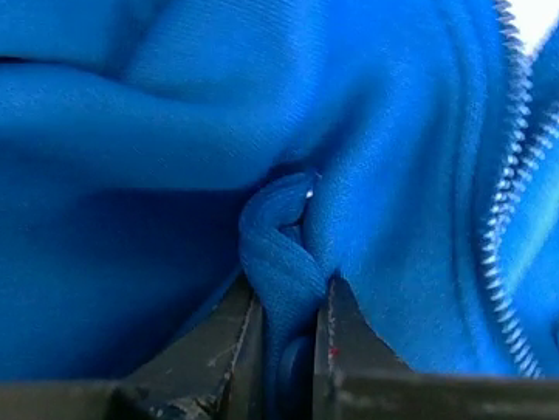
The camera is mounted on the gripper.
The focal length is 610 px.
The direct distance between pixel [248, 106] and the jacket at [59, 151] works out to 0.04 meters.
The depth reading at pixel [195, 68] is 0.12 meters.
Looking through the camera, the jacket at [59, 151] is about 0.12 meters away.
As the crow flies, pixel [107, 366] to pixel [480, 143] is 0.10 meters.
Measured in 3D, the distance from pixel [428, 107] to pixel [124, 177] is 0.07 meters.
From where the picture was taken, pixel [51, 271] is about 0.12 meters away.
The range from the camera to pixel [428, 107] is 0.14 meters.
